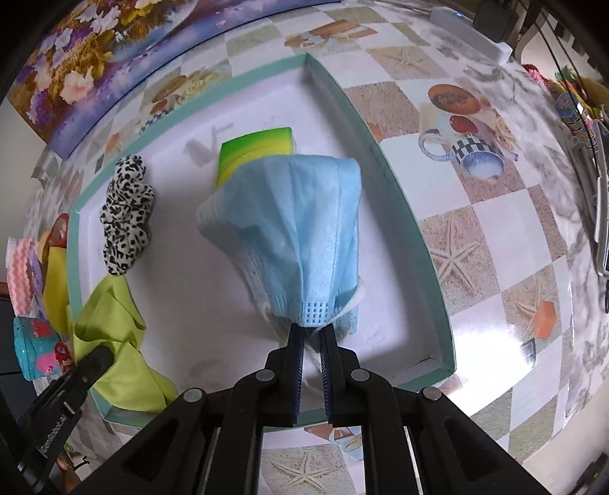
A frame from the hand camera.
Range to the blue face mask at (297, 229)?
I'd estimate 3.8 in.
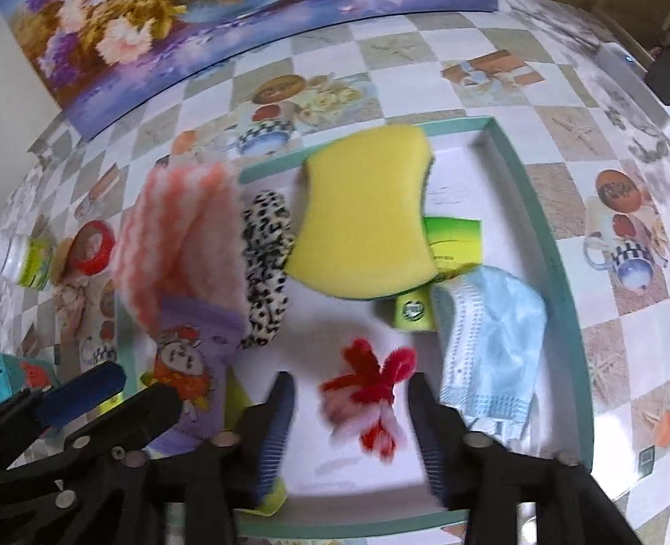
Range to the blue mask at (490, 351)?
I'd estimate 5.3 in.
